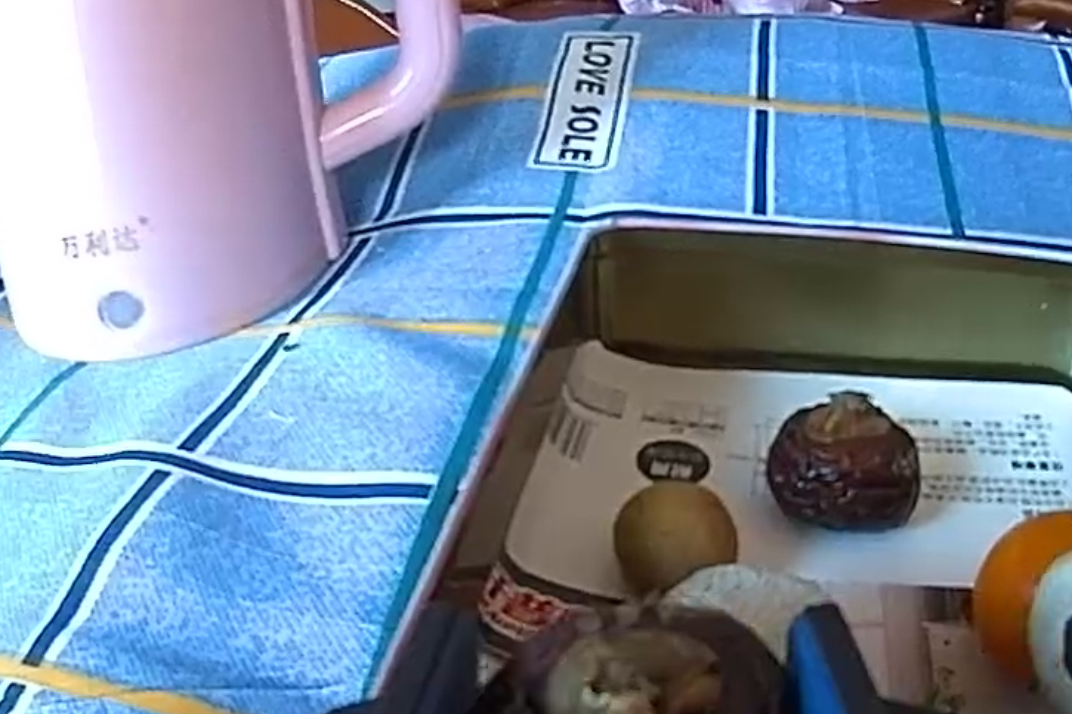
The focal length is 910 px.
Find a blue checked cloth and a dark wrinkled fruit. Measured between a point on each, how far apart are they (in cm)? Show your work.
Blue checked cloth: at (138, 546), depth: about 19.1 cm
Dark wrinkled fruit: at (843, 464), depth: about 19.6 cm
Gap in the image plane: about 16.6 cm
Depth gap = 19.6 - 19.1 = 0.5 cm
Total distance = sqrt(gap in the image plane^2 + depth gap^2) = sqrt(16.6^2 + 0.5^2) = 16.6 cm
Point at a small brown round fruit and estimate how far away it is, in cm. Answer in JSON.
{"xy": [677, 538], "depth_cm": 17.7}
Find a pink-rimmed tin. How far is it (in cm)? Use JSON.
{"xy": [507, 413], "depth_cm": 17.0}
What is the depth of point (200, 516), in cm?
20.4
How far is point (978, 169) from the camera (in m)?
0.351
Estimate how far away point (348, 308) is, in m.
0.297
